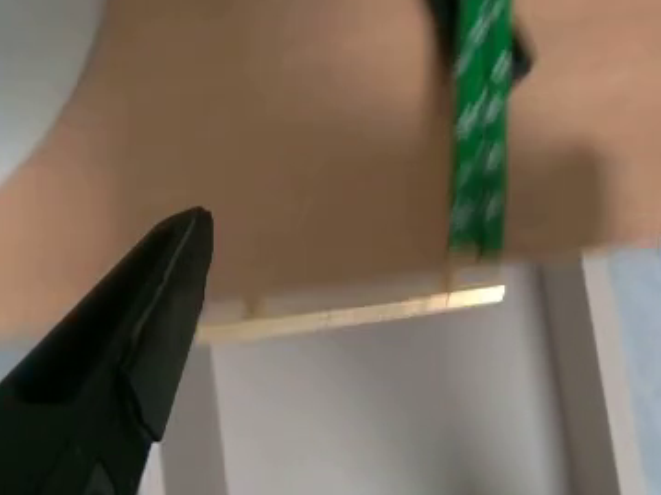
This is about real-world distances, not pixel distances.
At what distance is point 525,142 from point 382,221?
2.00 inches

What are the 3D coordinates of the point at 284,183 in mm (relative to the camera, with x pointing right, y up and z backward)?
(-13, 20, -186)

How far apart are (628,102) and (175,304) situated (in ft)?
0.491

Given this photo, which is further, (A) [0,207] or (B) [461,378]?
(B) [461,378]

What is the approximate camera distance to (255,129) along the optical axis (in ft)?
0.619

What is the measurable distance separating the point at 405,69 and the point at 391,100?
11mm

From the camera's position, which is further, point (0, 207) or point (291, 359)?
point (291, 359)

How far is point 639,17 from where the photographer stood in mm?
182

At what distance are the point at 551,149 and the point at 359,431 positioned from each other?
0.433 meters

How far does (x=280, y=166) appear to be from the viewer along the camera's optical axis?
18.7 cm

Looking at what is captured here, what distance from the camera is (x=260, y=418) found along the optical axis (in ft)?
1.857

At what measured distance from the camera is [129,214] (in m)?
0.189

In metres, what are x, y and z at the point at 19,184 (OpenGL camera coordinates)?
(-0.093, 0.019, -0.193)

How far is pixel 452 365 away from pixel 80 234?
0.428m

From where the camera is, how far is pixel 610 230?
17.7 centimetres

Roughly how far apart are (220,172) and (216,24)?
0.047 meters

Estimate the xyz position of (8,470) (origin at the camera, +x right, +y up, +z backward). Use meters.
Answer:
(-0.037, -0.026, -0.074)

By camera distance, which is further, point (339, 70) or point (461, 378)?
point (461, 378)

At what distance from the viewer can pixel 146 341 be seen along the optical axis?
97mm

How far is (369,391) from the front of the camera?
56.3 centimetres

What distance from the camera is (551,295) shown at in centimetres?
54.1
